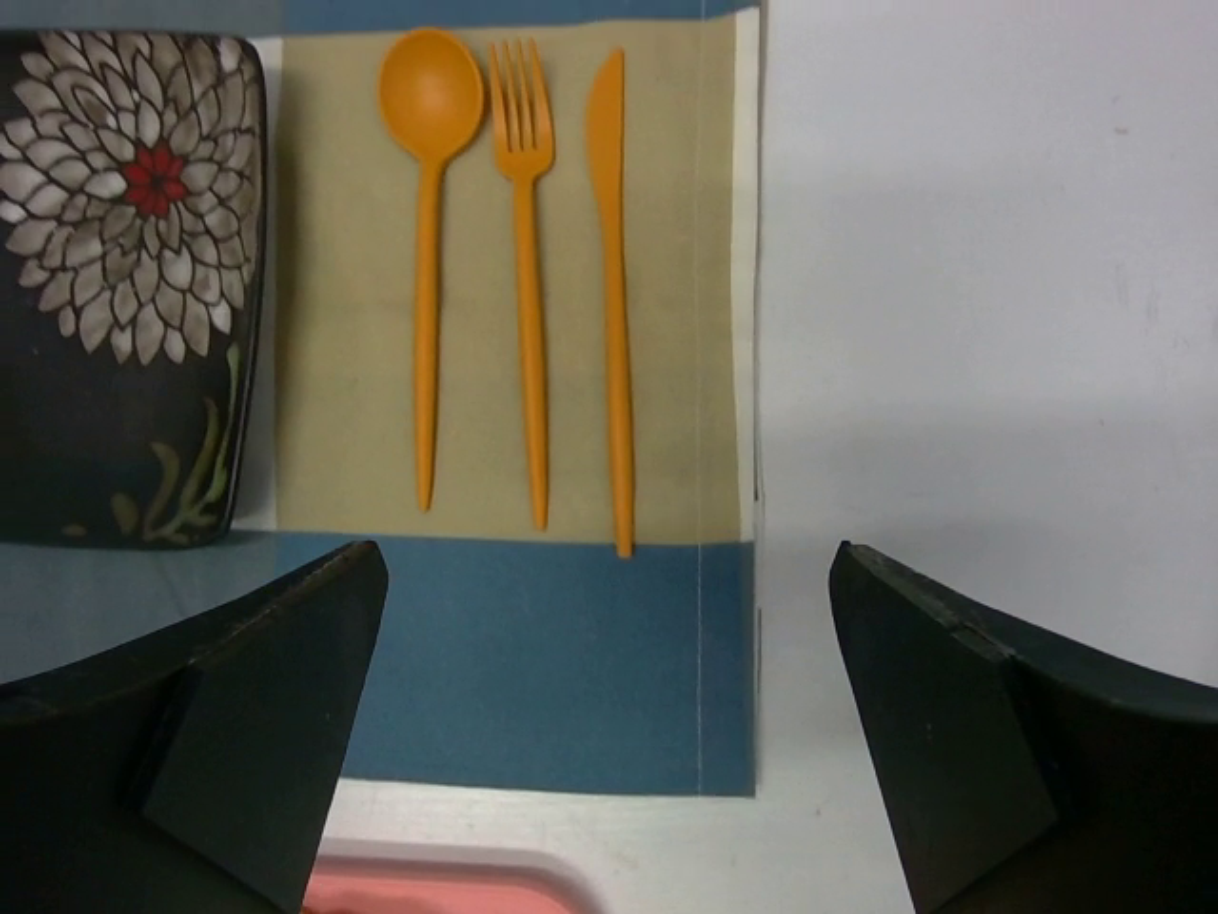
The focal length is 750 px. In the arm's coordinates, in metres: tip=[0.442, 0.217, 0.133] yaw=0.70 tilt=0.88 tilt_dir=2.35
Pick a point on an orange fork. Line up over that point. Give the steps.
Orange fork: at (518, 96)
Going straight down, the gripper lands at: (643, 519)
Gap right in the image ~ -0.046 m
Gap up in the image ~ 0.159 m
Image right, in the arm's axes = (cos(yaw), sin(yaw)) = (cos(0.70), sin(0.70)) = (0.765, 0.644)
Image up, in the arm's axes = (-sin(yaw), cos(yaw)) = (-0.644, 0.765)
Move = gap right * image right + gap up * image up = -0.046 * (0.765, 0.644) + 0.159 * (-0.644, 0.765) = (-0.138, 0.092) m
Goal = tip + move = (0.442, 0.217) + (-0.138, 0.092) = (0.304, 0.309) m
Length of the move = sqrt((-0.138)**2 + 0.092**2) = 0.166 m
Lined up before the move (within 0.02 m)? 0.166 >= 0.02, so no
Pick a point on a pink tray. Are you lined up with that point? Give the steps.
Pink tray: at (345, 886)
Going straight down, the gripper lands at: (643, 519)
Gap right in the image ~ -0.115 m
Gap up in the image ~ -0.141 m
Image right, in the arm's axes = (cos(yaw), sin(yaw)) = (cos(0.70), sin(0.70)) = (0.765, 0.644)
Image up, in the arm's axes = (-sin(yaw), cos(yaw)) = (-0.644, 0.765)
Move = gap right * image right + gap up * image up = -0.115 * (0.765, 0.644) + (-0.141) * (-0.644, 0.765) = (0.003, -0.182) m
Goal = tip + move = (0.442, 0.217) + (0.003, -0.182) = (0.445, 0.035) m
Length of the move = sqrt(0.003**2 + (-0.182)**2) = 0.182 m
Lined up (within 0.02 m)? 0.182 >= 0.02, so no
